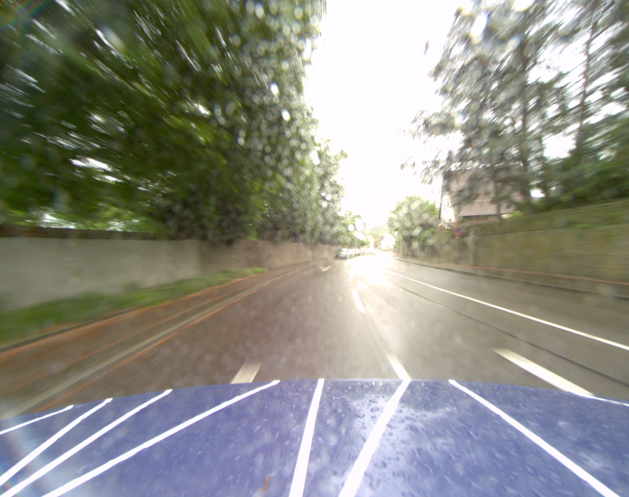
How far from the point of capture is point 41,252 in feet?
22.3

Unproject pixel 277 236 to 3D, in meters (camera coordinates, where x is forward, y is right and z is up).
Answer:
(21.42, -3.05, 1.02)

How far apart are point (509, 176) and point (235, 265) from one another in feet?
65.8

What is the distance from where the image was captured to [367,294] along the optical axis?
8.84m

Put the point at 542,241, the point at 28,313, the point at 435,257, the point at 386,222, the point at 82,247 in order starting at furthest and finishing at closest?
the point at 386,222, the point at 435,257, the point at 542,241, the point at 82,247, the point at 28,313

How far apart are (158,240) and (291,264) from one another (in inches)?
628

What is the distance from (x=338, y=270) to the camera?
739 inches

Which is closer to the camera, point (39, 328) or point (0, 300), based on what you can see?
point (39, 328)

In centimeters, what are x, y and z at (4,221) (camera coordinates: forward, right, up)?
(653, -764, 65)

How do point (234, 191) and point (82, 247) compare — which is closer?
point (82, 247)

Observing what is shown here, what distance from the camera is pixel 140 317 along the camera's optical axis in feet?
21.7

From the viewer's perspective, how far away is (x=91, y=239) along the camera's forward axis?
7.98m

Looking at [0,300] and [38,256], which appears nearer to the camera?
[0,300]

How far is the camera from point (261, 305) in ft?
25.8

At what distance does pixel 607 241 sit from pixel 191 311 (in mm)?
13975

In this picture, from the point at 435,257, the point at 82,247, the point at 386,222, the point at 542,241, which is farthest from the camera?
the point at 386,222

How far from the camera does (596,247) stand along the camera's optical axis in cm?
910

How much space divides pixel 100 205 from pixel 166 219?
129 inches

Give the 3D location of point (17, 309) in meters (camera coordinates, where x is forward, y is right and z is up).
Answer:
(6.37, -7.18, -1.48)

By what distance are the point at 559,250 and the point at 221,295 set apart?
45.9 ft

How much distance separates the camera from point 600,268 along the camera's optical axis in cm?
894

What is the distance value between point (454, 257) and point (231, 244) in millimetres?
16517

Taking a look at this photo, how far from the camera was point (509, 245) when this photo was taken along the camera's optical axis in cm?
1356
